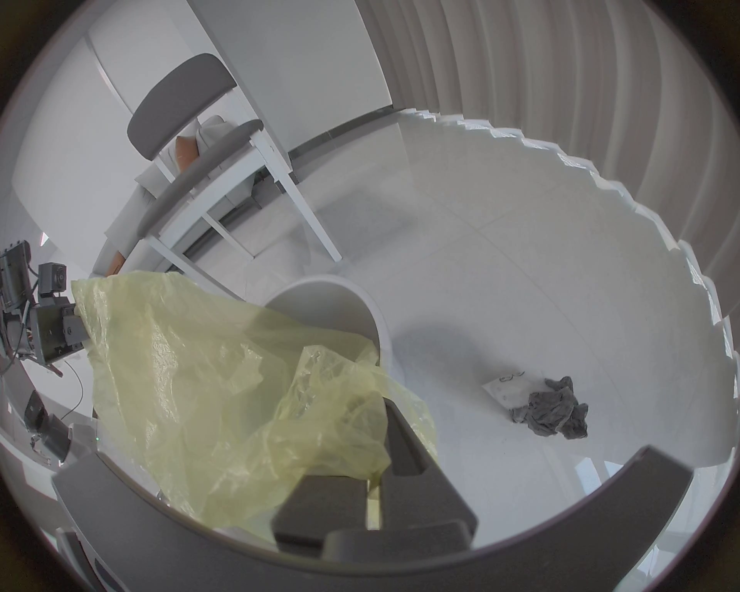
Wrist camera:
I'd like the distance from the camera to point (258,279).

75.3 cm

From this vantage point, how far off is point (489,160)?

67.4 cm

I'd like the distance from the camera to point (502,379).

29.7 cm

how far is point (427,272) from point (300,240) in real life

54.4 cm

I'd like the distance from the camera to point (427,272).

49.8 cm

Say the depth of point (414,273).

51.0 cm

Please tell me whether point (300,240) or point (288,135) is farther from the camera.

Point (288,135)

